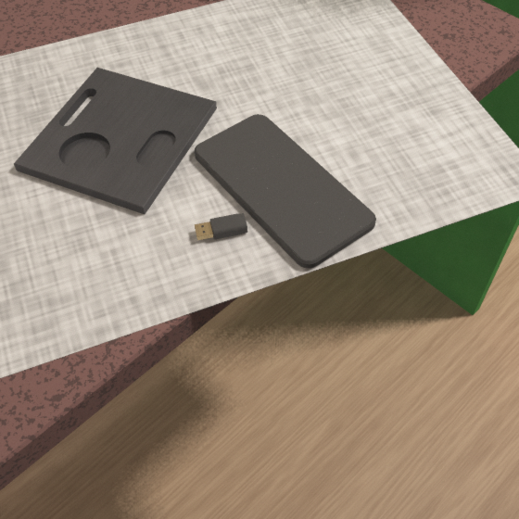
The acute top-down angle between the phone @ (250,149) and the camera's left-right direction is 53 deg.
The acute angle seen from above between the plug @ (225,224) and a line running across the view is 13 deg.
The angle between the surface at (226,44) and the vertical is 90 deg.
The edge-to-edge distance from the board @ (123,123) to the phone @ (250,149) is 0.007 m.
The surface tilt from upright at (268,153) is 90 deg.
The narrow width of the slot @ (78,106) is 0.011 m.
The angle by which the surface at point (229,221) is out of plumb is 90 deg.
